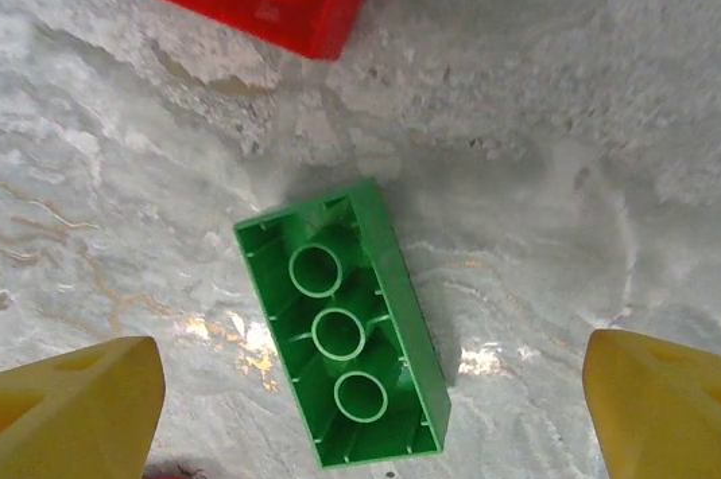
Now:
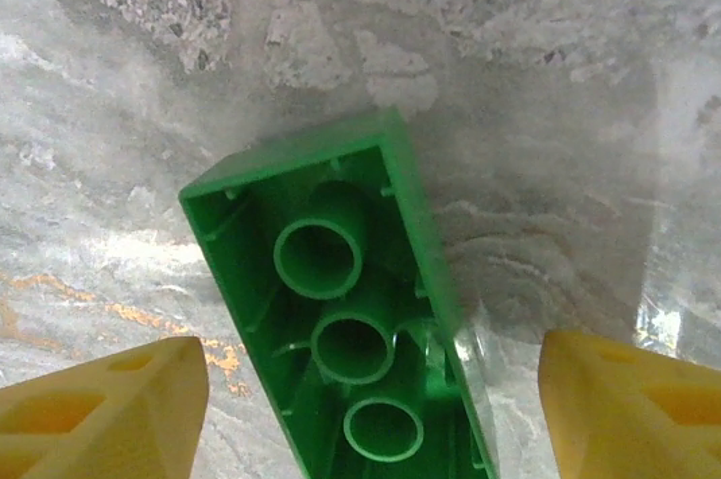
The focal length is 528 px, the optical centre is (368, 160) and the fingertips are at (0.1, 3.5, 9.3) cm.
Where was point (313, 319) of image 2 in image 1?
[314, 313]
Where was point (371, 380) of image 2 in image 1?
[351, 357]
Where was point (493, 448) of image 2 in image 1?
[442, 419]
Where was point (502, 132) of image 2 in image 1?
[445, 193]
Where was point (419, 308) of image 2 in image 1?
[381, 306]
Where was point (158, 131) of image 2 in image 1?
[225, 193]
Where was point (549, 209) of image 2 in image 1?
[482, 247]
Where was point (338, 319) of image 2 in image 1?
[329, 312]
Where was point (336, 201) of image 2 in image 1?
[327, 231]
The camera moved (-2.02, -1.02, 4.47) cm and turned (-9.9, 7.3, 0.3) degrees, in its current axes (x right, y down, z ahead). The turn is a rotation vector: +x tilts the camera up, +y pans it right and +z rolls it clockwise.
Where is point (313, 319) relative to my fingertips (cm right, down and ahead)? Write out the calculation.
In image 1: (314, 313)
Lens distortion: small
Corrected for the turn = (314, 313) rotated by (9.9, -7.3, -0.3) degrees = (248, 220)
Shift in y = 220 - 319 = -99 px
Pixels from centre = 220 - 160 = 60 px
Depth = (focal length * move down - pixels from centre * move ahead) / shift = (528 * (-1.02) - 60 * 4.47) / (-99) = (-538.56 - 268.2) / (-99) = -806.76 / (-99) = 8.1 cm
Right of the camera = (x - centre x) * depth / focal length = (313 - 368) * 8.1 / 528 = -0.8 cm
Down from the camera = (y - centre y) * depth / focal length = (319 - 160) * 8.1 / 528 = 2.4 cm
Offset = (right, down, depth) - fingertips = (-0.8, 2.4, 8.1) - (0.1, 3.5, 9.3) = (-0.9, -1.1, -1.2) cm
Would the fingertips close on that exact spot? maybe
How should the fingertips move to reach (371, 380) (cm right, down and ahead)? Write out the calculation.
In image 1: (351, 357)
Lens distortion: small
Corrected for the turn = (351, 357) rotated by (9.9, -7.3, -0.3) degrees = (286, 260)
Shift in y = 260 - 380 = -120 px
Pixels from centre = 260 - 160 = 100 px
Depth = (focal length * move down - pixels from centre * move ahead) / shift = (528 * (-1.02) - 100 * 4.47) / (-120) = (-538.56 - 447) / (-120) = -985.56 / (-120) = 8.2 cm
Right of the camera = (x - centre x) * depth / focal length = (371 - 368) * 8.2 / 528 = 0.0 cm
Down from the camera = (y - centre y) * depth / focal length = (380 - 160) * 8.2 / 528 = 3.4 cm
Offset = (right, down, depth) - fingertips = (0.0, 3.4, 8.2) - (0.1, 3.5, 9.3) = (-0.1, -0.1, -1.1) cm
Would the fingertips close on that exact spot? yes
